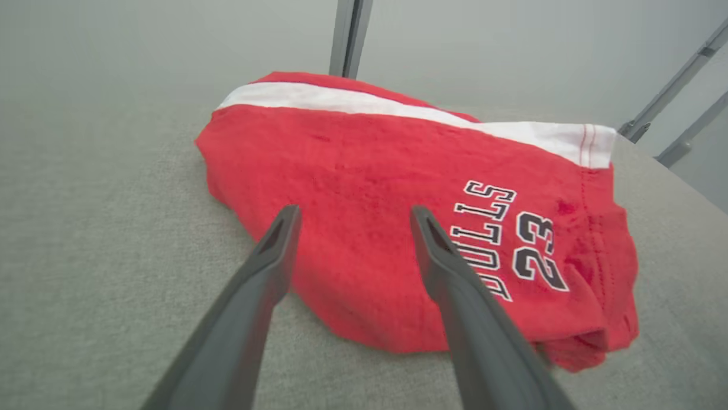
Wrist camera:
Along the viewing direction, how far away is the spot at 531,312 (inches)?
The depth is 5.5 inches.
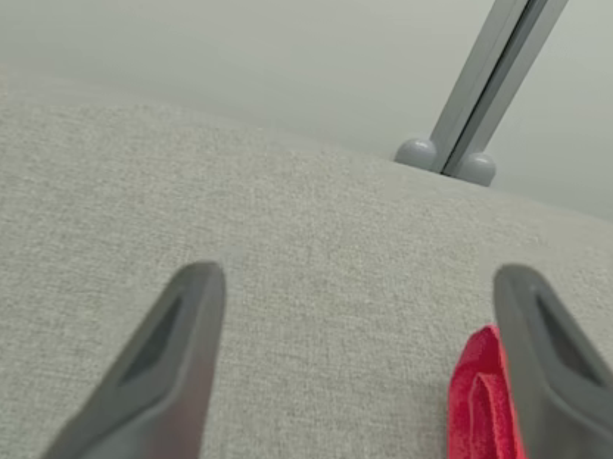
Along the viewing direction, how far away is the spot at 77,149 (inches)?
The depth is 13.8 inches.
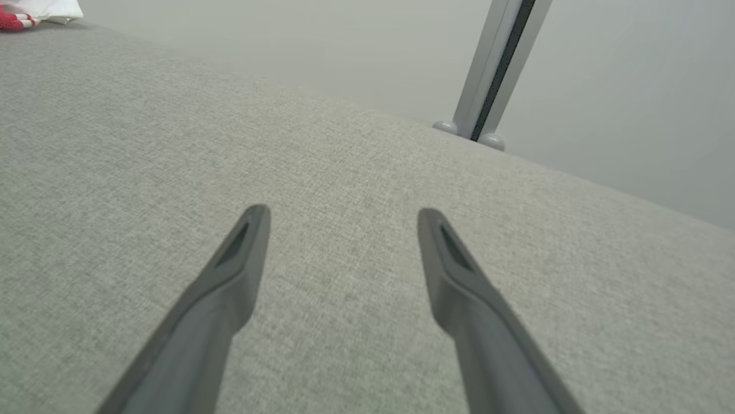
Along the viewing direction, how far away is the spot at 105,197 (inches)?
The depth is 6.4 inches.
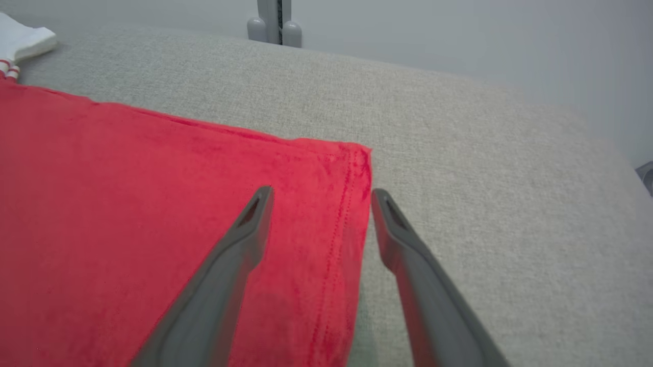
Along the viewing direction, how far away is the spot at 556,274 (inches)?
The depth is 5.7 inches.
